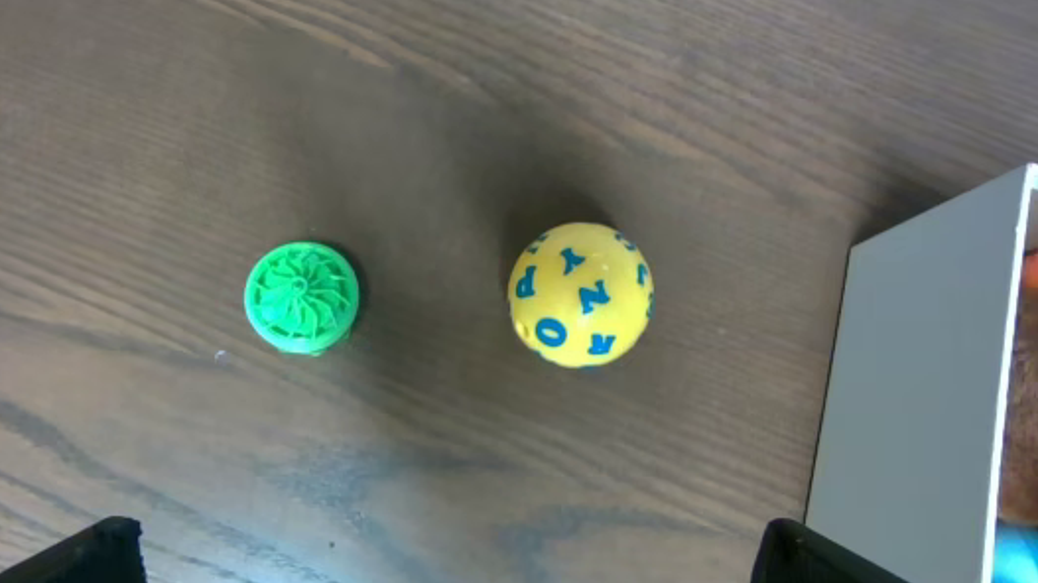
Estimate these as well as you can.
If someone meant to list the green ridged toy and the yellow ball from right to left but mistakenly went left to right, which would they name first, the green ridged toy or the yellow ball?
The green ridged toy.
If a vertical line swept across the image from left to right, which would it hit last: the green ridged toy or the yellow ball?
The yellow ball.
